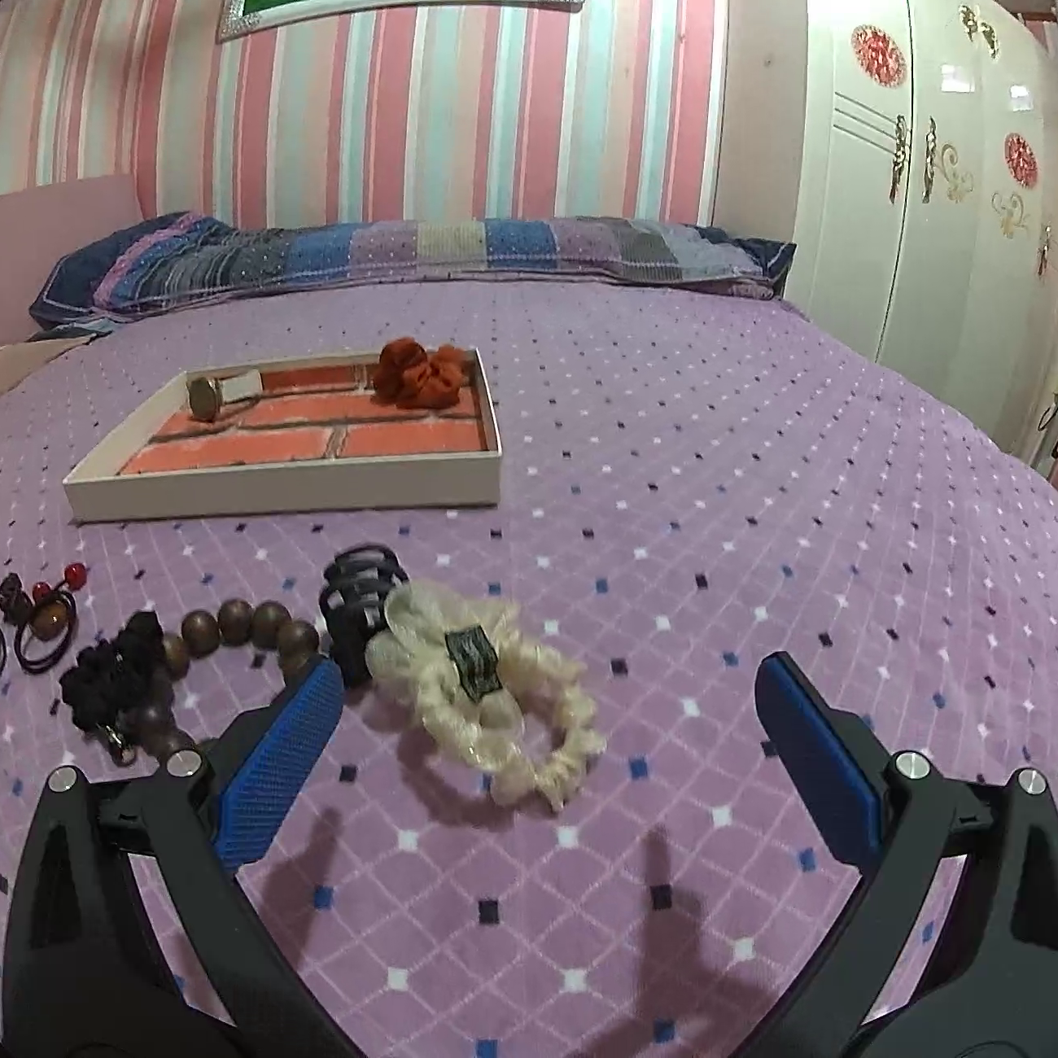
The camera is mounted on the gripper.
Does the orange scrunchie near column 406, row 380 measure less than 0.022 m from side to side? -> No.
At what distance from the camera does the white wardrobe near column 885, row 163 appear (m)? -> 0.927
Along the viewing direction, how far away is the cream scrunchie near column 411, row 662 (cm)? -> 15.6
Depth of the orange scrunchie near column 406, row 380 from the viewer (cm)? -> 41.7
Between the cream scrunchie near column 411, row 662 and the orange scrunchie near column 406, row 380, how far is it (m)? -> 0.319
